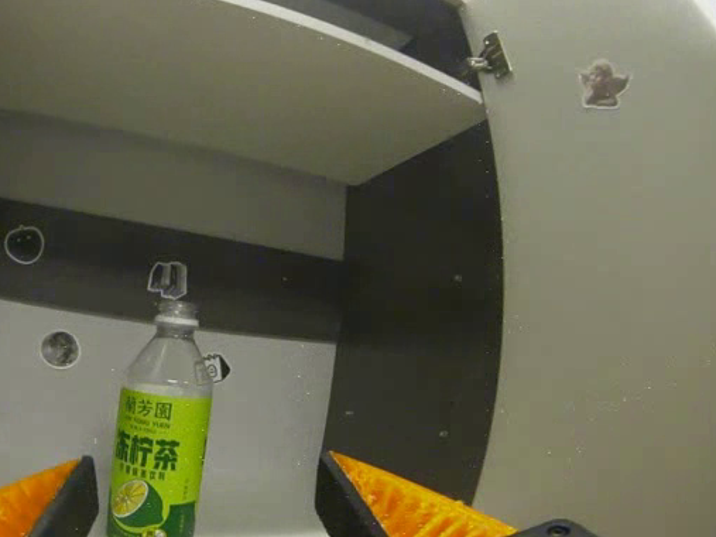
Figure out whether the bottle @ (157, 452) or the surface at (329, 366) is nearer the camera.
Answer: the bottle @ (157, 452)
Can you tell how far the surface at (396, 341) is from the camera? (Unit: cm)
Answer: 46.9 cm
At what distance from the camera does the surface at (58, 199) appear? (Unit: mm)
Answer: 382 mm
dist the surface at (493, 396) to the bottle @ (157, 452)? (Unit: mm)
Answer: 255 mm
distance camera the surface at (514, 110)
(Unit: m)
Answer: 0.372 m
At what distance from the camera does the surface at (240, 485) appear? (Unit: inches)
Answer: 18.2 in
